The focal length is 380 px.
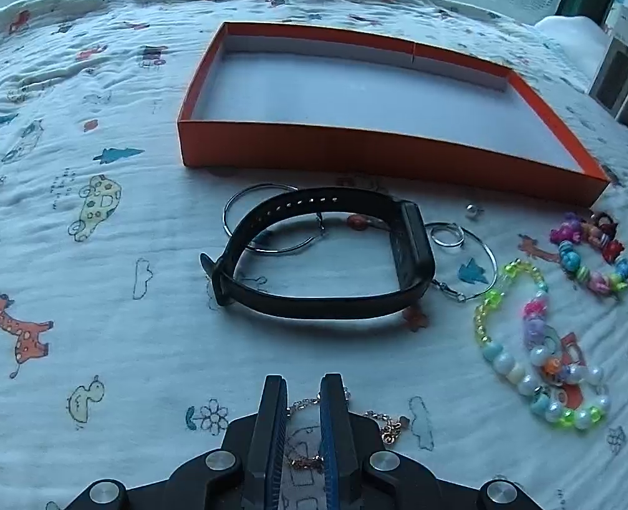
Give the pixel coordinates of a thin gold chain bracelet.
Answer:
(390, 423)

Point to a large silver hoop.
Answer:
(225, 212)

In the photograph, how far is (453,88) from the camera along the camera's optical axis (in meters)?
0.332

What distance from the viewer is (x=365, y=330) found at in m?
0.156

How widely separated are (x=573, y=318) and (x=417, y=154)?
129mm

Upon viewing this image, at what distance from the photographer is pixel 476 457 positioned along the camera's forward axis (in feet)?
0.405

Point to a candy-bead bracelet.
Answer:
(592,251)

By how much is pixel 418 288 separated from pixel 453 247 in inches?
2.21

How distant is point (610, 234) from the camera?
0.220m

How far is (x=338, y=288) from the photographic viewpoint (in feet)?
0.550

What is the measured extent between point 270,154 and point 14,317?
0.157 m

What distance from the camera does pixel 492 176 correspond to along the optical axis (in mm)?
224

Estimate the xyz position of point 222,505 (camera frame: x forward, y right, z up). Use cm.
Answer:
(6.1, -1.8, -4.8)

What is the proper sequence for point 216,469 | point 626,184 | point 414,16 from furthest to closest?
point 414,16 > point 626,184 > point 216,469

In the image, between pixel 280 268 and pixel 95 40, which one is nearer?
pixel 280 268

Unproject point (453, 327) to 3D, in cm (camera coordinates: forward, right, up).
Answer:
(16.2, 6.3, -3.2)

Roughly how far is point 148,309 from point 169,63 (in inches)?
10.09

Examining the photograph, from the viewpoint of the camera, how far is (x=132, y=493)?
0.061 metres

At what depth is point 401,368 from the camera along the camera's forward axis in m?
0.147

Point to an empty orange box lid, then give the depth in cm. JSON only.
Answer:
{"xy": [280, 145], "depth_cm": 20.2}

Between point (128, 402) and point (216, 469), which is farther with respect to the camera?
point (128, 402)
